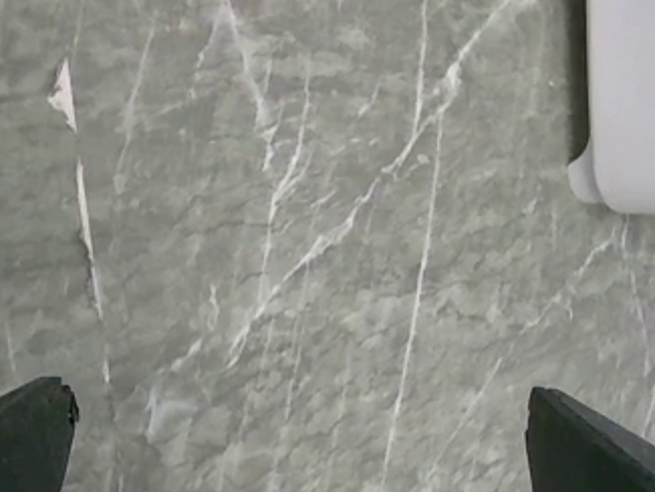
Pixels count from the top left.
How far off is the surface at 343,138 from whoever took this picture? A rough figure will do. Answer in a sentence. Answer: The camera is 40 centimetres from the surface at 343,138.
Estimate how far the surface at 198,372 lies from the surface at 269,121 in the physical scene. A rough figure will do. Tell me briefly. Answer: 12 centimetres or so.
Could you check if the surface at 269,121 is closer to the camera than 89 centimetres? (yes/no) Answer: yes
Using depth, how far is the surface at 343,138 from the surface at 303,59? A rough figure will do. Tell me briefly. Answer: Just about 4 centimetres.
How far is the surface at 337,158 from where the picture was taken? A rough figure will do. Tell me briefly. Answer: Roughly 39 centimetres.
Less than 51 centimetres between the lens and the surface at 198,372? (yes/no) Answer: yes
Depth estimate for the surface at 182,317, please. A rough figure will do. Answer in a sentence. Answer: The depth is 33 centimetres.
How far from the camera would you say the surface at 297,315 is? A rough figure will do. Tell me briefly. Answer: Approximately 37 centimetres.
